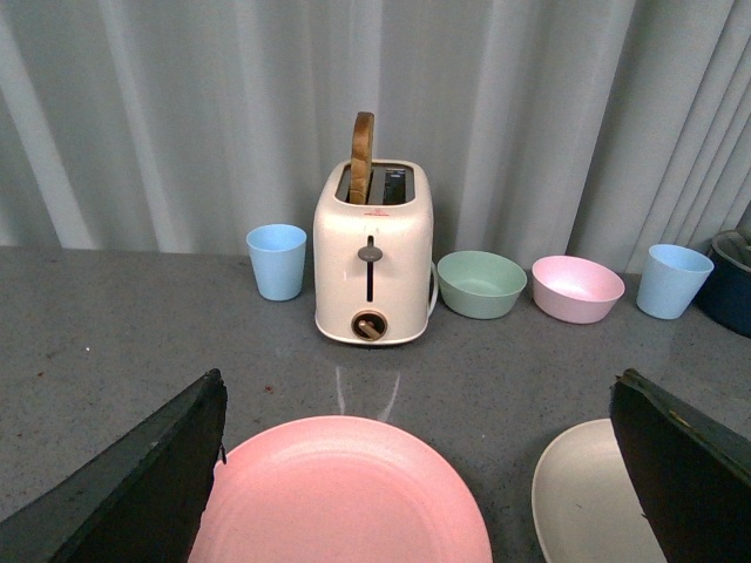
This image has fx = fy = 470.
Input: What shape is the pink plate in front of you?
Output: Round and flat
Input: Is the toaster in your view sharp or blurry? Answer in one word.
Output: Sharp
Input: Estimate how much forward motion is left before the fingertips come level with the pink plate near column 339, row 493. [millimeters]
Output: 181
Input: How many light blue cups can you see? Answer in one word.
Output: Two
